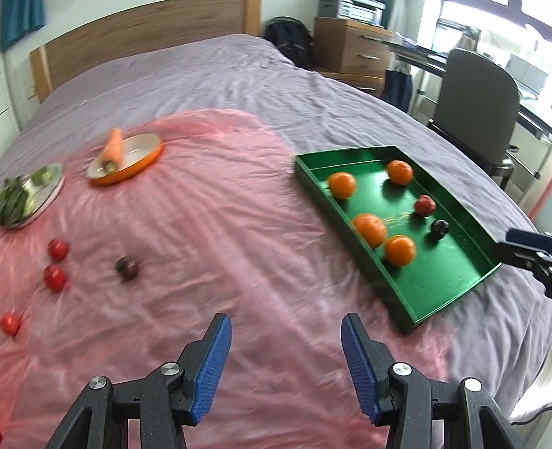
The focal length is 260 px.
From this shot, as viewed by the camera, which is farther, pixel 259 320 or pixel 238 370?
pixel 259 320

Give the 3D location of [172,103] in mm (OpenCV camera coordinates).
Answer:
(-311, -372, 669)

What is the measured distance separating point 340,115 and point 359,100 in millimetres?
186

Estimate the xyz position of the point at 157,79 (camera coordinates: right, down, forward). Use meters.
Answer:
(-0.509, -0.637, 0.893)

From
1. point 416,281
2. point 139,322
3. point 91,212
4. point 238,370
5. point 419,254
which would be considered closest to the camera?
point 238,370

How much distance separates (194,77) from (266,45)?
25.14 inches

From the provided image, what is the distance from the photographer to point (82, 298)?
0.24 m

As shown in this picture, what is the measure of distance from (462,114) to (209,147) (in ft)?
3.54

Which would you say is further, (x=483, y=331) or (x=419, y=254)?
(x=419, y=254)

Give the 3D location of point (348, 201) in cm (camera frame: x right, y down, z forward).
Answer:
(10.5, -3.5, 36.3)

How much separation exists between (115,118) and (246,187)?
1.846ft

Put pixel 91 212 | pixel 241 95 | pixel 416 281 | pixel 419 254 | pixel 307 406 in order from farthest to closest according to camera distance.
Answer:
pixel 241 95 → pixel 91 212 → pixel 419 254 → pixel 416 281 → pixel 307 406

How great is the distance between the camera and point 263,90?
2.451 feet

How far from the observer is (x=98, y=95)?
85.8 centimetres

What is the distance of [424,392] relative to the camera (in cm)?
5.4

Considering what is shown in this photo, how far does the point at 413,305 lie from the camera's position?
9.59 inches

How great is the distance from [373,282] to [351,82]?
1.79 meters

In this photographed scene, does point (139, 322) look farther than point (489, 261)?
No

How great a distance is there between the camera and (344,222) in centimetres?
29.6

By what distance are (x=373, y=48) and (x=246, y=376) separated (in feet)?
6.64

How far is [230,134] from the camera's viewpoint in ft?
1.58

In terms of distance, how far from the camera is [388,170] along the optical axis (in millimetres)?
398

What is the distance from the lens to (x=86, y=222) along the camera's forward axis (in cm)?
31.5
